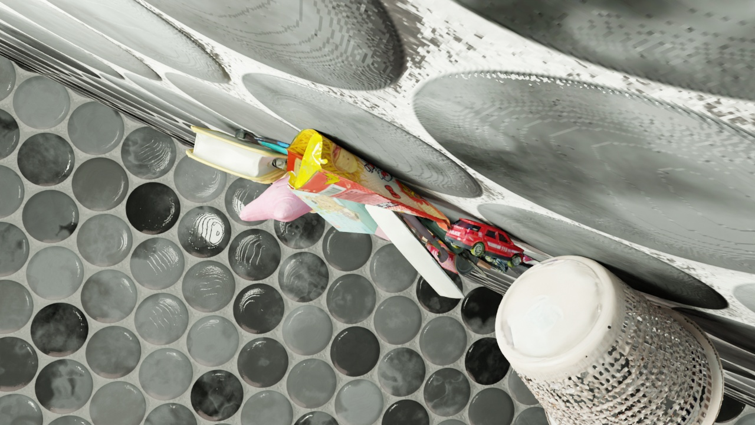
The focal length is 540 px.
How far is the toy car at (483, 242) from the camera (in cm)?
71.9
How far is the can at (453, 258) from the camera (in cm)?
107.6
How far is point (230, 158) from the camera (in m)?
0.969
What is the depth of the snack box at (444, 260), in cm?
118.4
